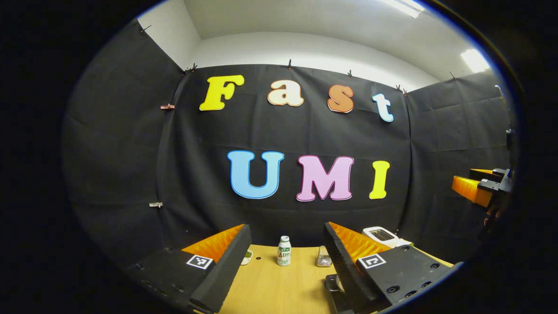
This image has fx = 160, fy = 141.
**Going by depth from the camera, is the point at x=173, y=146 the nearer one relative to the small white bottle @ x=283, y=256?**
No.

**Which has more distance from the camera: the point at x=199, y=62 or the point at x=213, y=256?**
point at x=199, y=62

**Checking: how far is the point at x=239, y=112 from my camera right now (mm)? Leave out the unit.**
905

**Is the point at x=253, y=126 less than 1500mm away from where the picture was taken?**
Yes.

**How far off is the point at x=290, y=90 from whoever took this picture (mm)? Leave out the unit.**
934

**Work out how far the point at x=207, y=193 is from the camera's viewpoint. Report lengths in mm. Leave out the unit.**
838

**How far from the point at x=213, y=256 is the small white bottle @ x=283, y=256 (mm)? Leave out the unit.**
641

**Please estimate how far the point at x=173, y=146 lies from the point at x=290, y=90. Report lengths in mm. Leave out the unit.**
903

